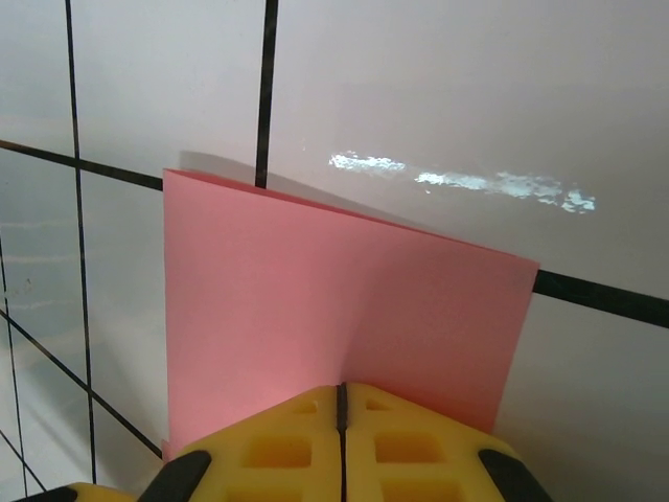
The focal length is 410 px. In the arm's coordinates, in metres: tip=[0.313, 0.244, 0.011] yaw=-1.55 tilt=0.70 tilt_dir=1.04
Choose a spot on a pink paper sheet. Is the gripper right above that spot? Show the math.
Pink paper sheet: pixel (296, 295)
Going straight down, the gripper lands at: (349, 403)
Error right in the picture ≈ -0.012 m
Error up in the picture ≈ 0.025 m
Picture right, in the arm's axes = (cos(yaw), sin(yaw)) = (cos(-1.55), sin(-1.55)) = (0.021, -1.000)
Picture up, in the arm's axes = (-sin(yaw), cos(yaw)) = (1.000, 0.021)
Move = error right × picture right + error up × picture up = -0.012 × (0.021, -1.000) + 0.025 × (1.000, 0.021) = (0.025, 0.013) m
Goal = tip + move = (0.313, 0.244) + (0.025, 0.013) = (0.338, 0.257) m
Distance to move = √(0.025² + 0.013²) = 0.028 m
Lined up (within 0.02 m)? 0.028 ≥ 0.02, so no
